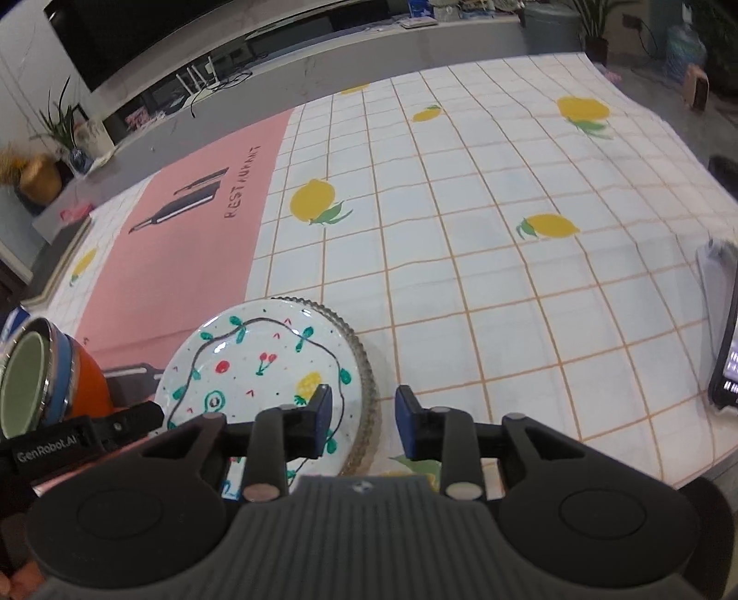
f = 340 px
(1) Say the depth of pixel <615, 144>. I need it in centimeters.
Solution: That's 27cm.
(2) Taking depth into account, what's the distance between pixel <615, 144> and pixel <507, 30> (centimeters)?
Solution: Straight line: 130cm.
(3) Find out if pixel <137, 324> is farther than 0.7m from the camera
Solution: no
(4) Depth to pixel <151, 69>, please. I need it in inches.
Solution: Roughly 47in from the viewpoint.
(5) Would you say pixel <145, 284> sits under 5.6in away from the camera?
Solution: no
